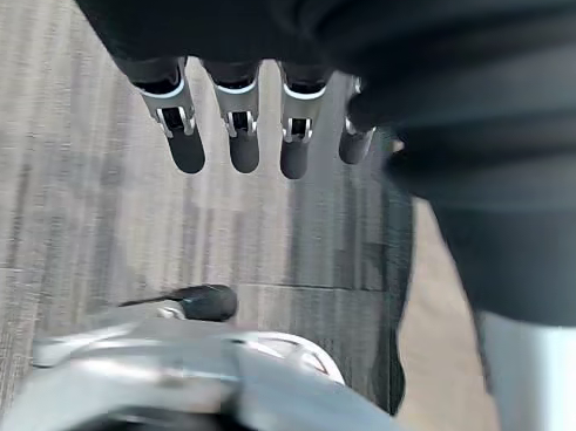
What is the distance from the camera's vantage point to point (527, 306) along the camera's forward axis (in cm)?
6.3

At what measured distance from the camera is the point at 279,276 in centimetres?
59.6

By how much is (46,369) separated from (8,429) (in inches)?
1.28

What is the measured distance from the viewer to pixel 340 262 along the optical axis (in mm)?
632

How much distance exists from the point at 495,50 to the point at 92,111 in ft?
1.982

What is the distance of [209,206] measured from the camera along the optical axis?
22.57 inches

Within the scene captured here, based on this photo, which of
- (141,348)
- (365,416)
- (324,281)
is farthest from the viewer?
(324,281)

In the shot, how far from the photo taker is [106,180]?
0.525 m

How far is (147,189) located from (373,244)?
1.326 feet

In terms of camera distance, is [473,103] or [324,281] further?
[324,281]

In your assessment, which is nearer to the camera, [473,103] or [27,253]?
[473,103]

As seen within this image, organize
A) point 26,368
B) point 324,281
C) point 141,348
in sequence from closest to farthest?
point 141,348 → point 26,368 → point 324,281

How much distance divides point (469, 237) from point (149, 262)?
1.746ft

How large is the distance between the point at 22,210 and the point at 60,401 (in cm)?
44.1

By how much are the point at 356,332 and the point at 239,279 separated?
227 mm

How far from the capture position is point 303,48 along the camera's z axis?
76mm

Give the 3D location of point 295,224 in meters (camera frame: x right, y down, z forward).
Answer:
(0.012, 0.016, 0.616)

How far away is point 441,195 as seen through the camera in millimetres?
62

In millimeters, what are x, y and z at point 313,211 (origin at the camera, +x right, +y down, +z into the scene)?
(45, -7, 629)

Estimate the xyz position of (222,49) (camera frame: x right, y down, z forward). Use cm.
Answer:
(-1.5, -3.8, 8.0)

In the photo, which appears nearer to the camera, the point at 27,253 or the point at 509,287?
the point at 509,287

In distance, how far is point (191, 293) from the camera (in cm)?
52.3

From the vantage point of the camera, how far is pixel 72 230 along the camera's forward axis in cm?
50.3
